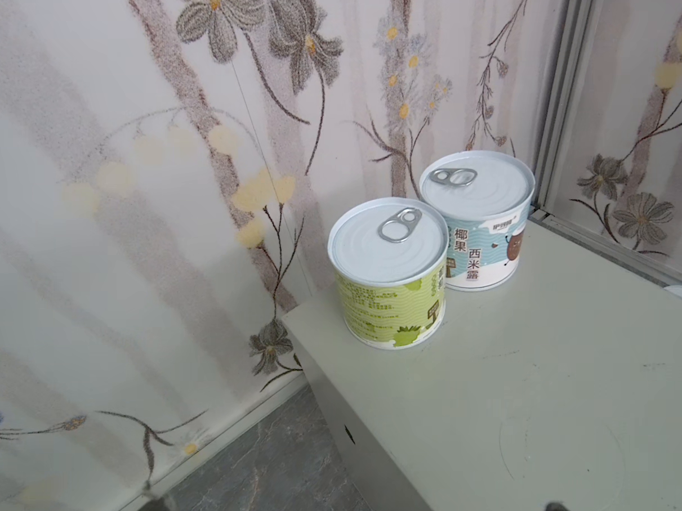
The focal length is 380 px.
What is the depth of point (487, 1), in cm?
56.1
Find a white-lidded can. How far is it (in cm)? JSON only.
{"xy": [388, 237], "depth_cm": 23.6}
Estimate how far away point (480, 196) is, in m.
0.248
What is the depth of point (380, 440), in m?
0.218
